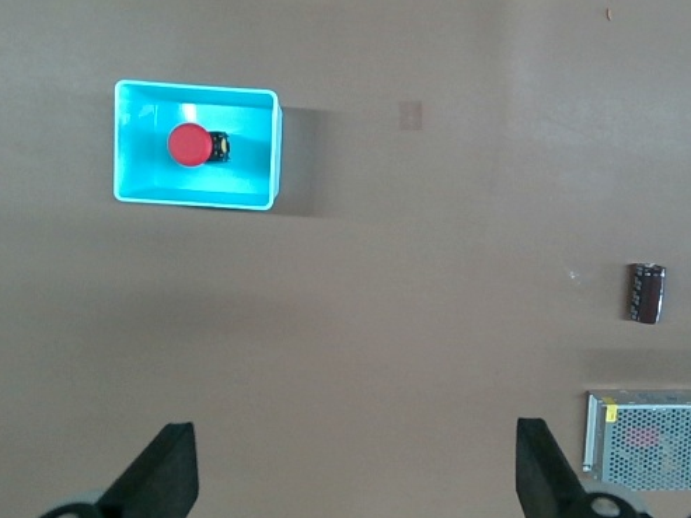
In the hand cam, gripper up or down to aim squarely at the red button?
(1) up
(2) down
1
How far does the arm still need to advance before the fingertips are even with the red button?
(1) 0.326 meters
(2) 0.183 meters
1
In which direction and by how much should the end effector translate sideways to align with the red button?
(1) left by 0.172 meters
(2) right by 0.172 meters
1
